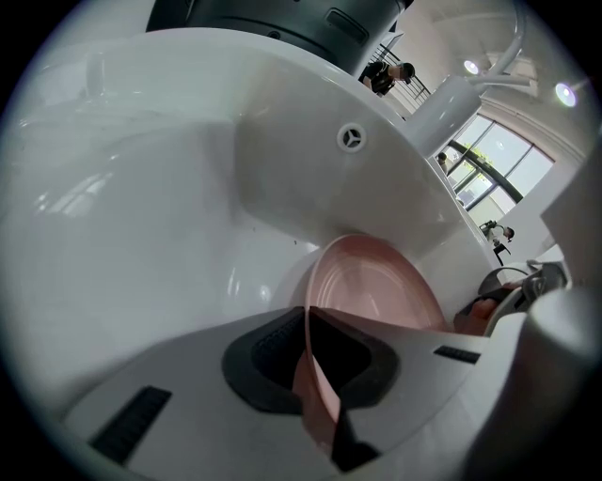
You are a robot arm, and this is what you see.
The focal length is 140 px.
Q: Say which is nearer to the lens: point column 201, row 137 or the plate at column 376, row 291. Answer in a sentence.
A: Looking at point column 201, row 137 and the plate at column 376, row 291, the camera sits closer to point column 201, row 137.
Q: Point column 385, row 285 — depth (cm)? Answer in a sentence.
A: The camera is separated from point column 385, row 285 by 18.6 centimeters.
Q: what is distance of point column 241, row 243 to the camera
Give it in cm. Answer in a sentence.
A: Seen from the camera, point column 241, row 243 lies at a depth of 11.7 centimeters.
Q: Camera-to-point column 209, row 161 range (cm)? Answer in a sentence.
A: From the look of it, point column 209, row 161 is 7.2 centimeters from the camera.
